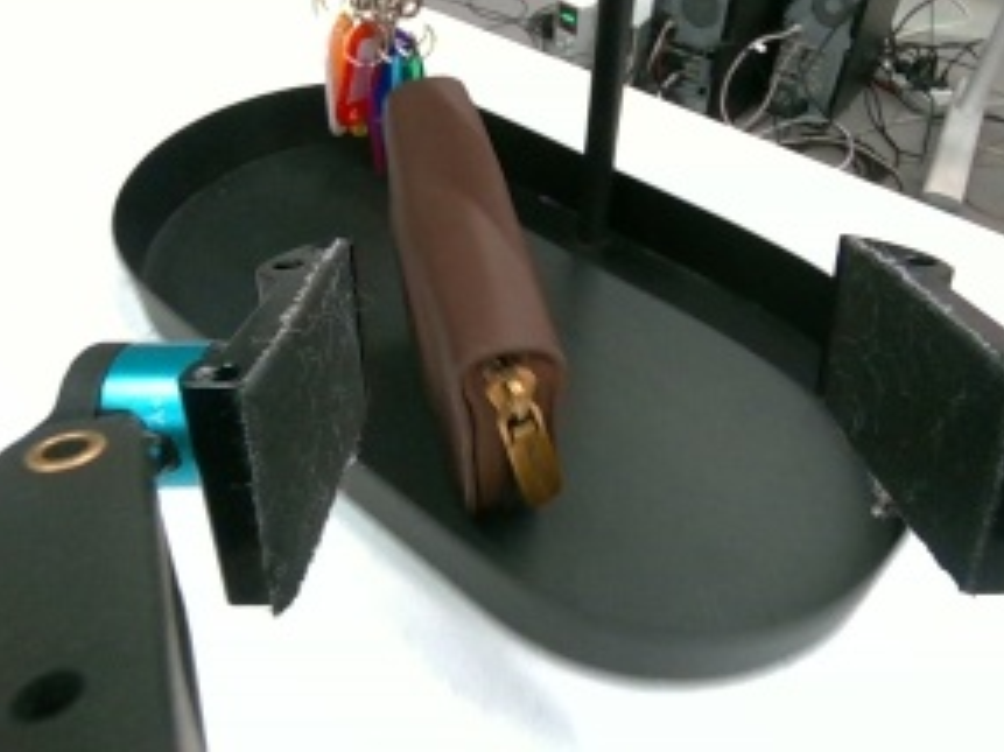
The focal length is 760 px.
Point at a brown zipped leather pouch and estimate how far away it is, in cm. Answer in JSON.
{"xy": [470, 295], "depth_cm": 17.2}
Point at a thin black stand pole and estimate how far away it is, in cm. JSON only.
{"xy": [610, 54], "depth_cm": 24.5}
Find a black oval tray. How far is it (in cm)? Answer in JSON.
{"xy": [669, 491], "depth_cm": 22.5}
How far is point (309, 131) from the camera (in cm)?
34.1
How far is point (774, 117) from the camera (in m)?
1.589
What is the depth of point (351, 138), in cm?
34.5
